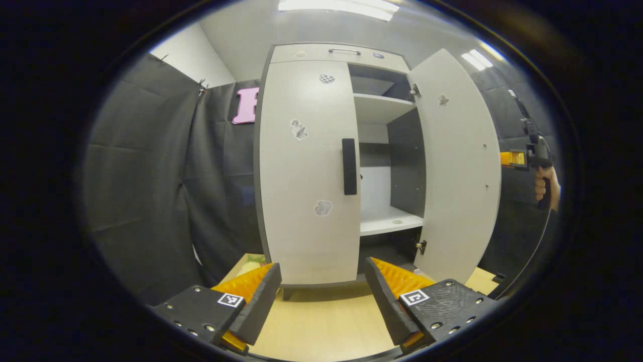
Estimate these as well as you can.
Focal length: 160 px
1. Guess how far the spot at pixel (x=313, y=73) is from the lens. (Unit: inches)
15 in
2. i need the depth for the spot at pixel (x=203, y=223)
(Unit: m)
0.80 m
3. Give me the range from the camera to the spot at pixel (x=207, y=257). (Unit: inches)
32 in
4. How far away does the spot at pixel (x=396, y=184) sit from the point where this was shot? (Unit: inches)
27 in
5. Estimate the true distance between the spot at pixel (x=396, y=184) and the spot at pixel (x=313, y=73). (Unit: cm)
61 cm
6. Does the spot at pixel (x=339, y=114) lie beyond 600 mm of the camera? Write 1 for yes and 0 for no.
0
